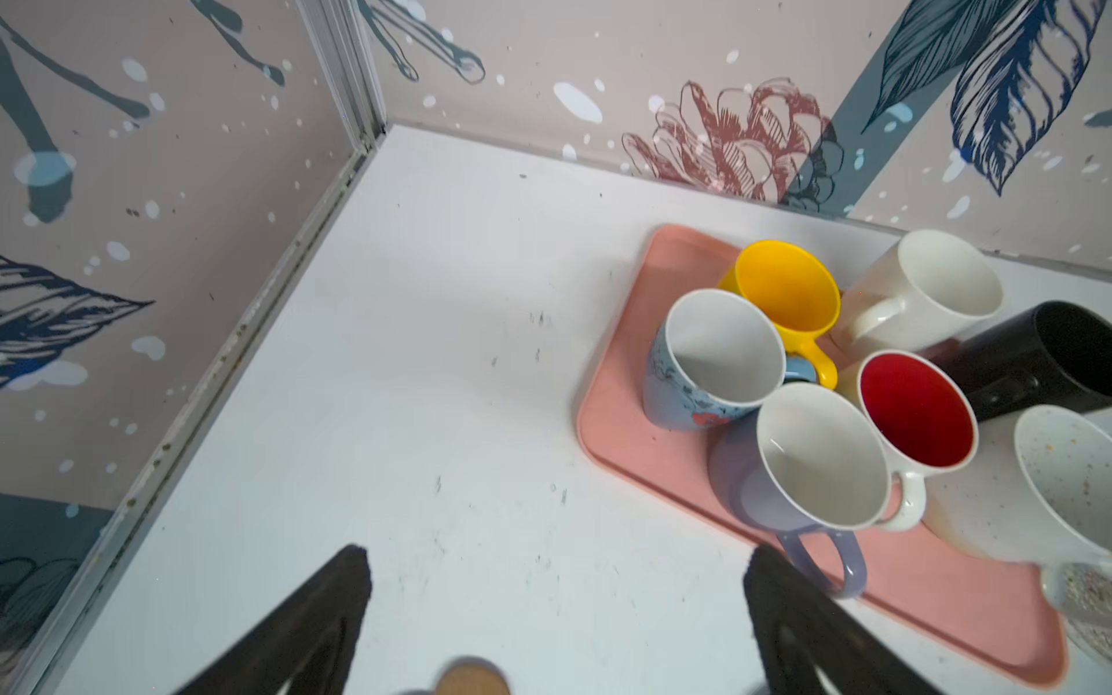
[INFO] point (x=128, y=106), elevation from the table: 13.3 centimeters.
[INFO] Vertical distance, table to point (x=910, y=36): 16.0 centimeters.
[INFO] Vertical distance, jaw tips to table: 21.8 centimeters.
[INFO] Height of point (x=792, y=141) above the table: 5.3 centimeters.
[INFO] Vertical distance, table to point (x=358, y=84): 3.1 centimeters.
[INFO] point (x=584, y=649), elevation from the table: 0.0 centimeters.
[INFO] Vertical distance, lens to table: 32.5 centimeters.
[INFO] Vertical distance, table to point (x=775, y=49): 13.1 centimeters.
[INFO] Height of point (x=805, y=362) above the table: 9.4 centimeters.
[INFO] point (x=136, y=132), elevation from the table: 11.9 centimeters.
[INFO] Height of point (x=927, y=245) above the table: 10.1 centimeters.
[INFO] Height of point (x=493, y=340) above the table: 0.0 centimeters.
